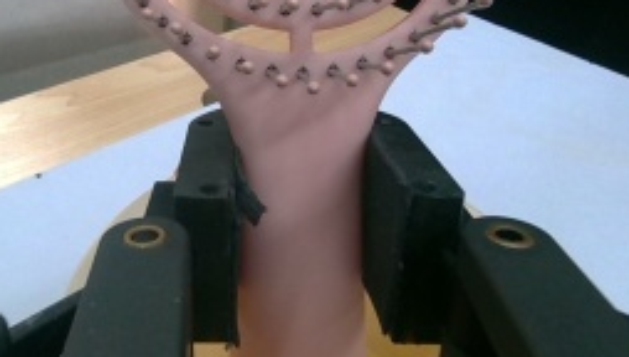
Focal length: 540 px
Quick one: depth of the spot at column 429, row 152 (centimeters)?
Depth: 9.5 cm.
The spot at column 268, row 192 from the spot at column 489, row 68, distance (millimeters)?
Somewhere around 358 mm.
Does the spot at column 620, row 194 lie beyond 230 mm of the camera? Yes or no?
Yes.
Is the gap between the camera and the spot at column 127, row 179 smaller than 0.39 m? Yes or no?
Yes.
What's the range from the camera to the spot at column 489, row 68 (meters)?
About 0.415 m from the camera.
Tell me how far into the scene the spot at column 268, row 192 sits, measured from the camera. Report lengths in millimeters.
95 mm.
